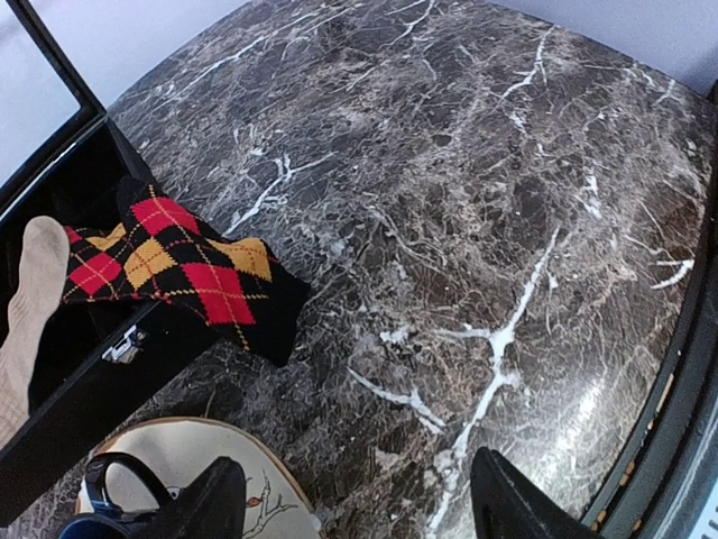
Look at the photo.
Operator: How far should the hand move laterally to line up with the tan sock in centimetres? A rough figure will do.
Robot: Maybe 25 cm left.
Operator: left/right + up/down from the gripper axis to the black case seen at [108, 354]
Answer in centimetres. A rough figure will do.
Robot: Move the gripper 14 cm left and 4 cm down.
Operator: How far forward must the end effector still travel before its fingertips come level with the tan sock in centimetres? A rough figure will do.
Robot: That'd be 17 cm.
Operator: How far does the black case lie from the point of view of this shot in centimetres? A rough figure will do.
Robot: Roughly 19 cm.
